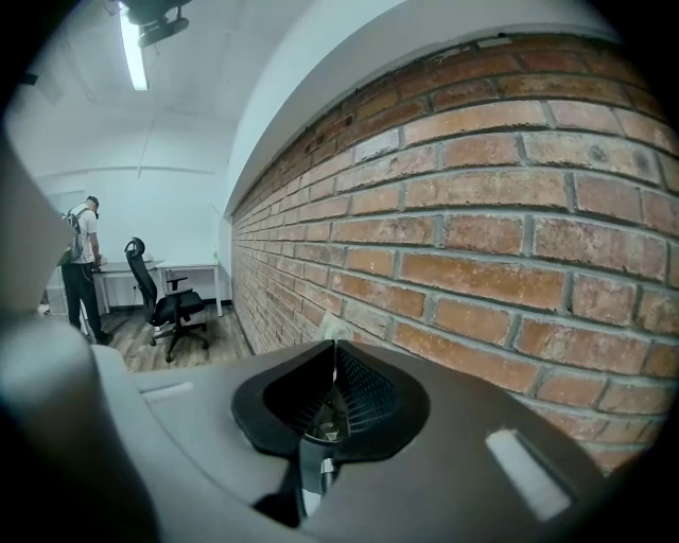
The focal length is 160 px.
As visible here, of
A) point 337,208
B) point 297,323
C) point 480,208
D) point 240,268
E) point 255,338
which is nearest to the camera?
point 480,208

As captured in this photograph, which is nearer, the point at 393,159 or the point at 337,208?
the point at 393,159

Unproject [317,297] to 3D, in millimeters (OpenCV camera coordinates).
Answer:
(-56, 85, 429)

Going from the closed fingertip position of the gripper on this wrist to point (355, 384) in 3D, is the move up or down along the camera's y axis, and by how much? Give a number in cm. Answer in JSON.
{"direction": "down", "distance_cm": 1.8}

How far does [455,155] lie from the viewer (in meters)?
0.169

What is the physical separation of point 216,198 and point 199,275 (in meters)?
1.182

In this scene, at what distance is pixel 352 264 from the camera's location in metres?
0.329

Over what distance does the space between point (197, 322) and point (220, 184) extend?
80.74 inches

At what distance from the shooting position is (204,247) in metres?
1.962

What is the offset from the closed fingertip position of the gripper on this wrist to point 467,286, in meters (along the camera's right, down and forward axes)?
(0.175, -0.026, 0.068)

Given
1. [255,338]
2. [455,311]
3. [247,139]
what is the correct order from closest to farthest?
[455,311], [247,139], [255,338]

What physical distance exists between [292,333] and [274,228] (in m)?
0.454

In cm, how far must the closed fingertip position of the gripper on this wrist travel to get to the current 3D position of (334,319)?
28.1

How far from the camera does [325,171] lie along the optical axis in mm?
392

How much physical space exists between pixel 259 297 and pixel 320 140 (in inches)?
34.28

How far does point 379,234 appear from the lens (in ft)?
0.912

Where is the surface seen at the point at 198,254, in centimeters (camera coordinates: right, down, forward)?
(-205.2, -18.2, 191.7)

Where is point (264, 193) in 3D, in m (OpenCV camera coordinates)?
(-0.407, -0.405, 0.798)

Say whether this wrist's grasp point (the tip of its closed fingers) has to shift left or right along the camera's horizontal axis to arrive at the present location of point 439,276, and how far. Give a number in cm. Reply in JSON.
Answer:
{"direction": "right", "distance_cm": 15.0}

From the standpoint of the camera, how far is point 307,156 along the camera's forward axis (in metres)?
0.461

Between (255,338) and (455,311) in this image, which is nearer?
(455,311)

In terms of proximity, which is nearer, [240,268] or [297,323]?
[297,323]

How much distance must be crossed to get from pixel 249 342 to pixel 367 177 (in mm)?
1627

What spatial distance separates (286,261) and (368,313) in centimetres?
38.6

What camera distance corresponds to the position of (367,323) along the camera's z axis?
302 mm

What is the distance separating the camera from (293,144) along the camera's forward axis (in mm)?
540

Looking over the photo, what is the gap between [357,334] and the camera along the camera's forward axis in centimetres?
32.2
